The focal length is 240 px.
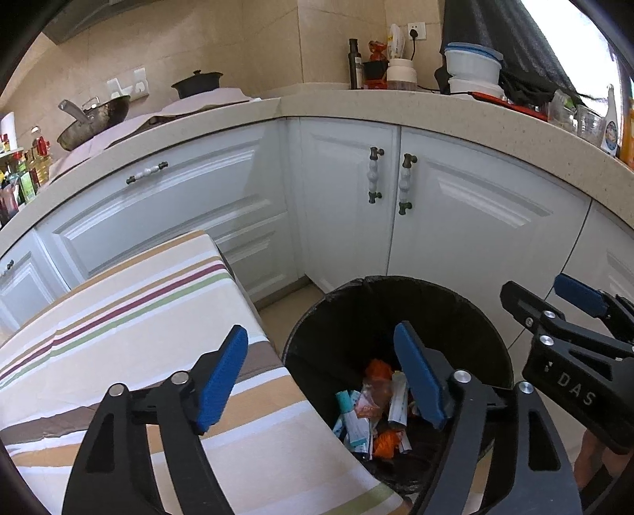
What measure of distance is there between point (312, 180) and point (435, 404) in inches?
26.29

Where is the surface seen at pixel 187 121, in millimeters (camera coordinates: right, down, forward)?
(-326, -354, 453)

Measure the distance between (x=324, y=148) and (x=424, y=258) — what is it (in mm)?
360

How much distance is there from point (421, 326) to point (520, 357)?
24.5cm

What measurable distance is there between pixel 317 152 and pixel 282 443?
24.33 inches

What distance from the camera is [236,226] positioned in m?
0.72

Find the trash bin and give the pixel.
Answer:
(396, 317)

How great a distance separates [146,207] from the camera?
1.666ft

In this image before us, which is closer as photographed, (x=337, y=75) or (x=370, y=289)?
(x=370, y=289)

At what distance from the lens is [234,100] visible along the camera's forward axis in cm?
54.9

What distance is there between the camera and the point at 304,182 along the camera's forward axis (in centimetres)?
69.4

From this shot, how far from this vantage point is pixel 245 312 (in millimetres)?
210

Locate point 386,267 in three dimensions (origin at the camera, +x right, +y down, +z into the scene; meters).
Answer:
(0.160, 0.004, 0.570)

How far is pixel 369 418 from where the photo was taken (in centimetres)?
31.7

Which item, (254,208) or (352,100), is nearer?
(352,100)

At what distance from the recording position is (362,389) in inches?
13.12

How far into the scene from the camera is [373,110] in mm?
364
